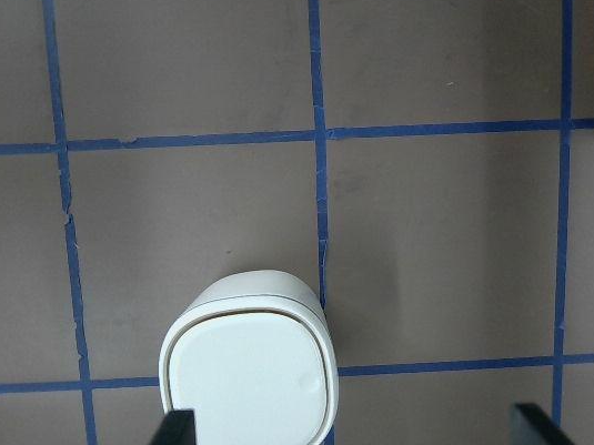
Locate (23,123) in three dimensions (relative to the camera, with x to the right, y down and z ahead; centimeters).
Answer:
(-25.1, -9.1, 48.0)

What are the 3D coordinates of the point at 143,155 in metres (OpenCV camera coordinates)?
(-0.143, -0.062, 0.485)

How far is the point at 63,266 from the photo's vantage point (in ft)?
1.639

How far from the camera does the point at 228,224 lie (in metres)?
0.494

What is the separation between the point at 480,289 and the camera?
50.1cm

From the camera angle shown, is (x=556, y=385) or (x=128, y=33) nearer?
(x=128, y=33)

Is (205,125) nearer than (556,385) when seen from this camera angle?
Yes

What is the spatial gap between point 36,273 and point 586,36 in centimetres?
56.6

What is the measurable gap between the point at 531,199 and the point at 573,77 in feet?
0.392

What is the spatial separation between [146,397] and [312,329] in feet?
0.799

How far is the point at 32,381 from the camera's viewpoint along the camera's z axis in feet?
1.694

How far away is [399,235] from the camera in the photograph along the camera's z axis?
0.494 m

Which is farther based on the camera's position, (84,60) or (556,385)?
(556,385)

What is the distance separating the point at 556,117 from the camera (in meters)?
0.478

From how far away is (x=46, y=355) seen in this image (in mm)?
512

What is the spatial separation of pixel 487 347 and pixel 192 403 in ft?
0.986

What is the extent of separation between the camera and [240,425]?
0.374 metres

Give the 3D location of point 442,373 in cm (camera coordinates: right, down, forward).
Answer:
(14.7, 15.3, 51.2)

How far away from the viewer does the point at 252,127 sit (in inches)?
18.93

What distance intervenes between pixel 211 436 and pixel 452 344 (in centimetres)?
25.8

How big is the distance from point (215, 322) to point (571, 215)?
0.357m
